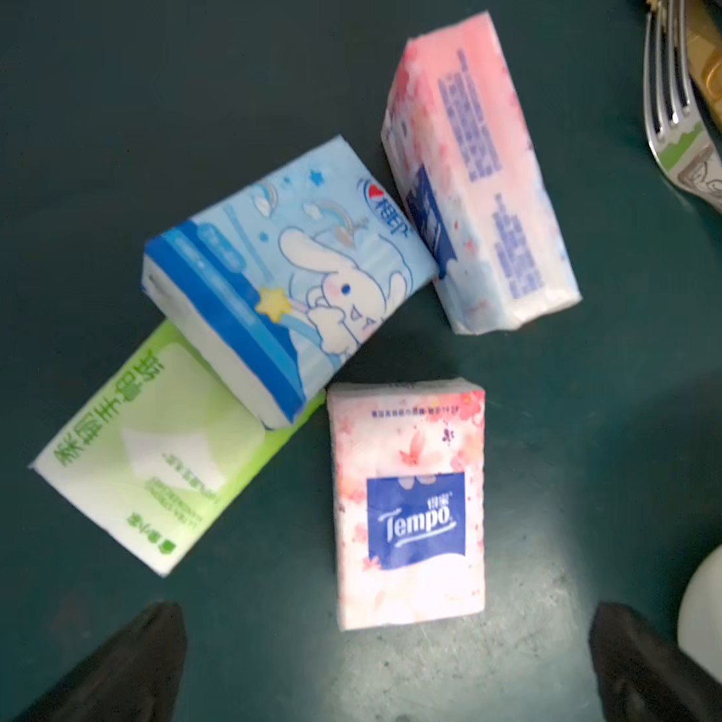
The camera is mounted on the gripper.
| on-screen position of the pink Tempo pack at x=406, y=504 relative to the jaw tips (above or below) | above |
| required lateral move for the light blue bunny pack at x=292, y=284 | left |
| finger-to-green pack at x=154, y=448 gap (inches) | 3.4 |
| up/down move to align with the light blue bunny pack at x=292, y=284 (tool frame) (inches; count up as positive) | 2.2 |
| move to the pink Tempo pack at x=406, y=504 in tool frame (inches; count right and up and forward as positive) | [0.2, 0.0, 1.5] |
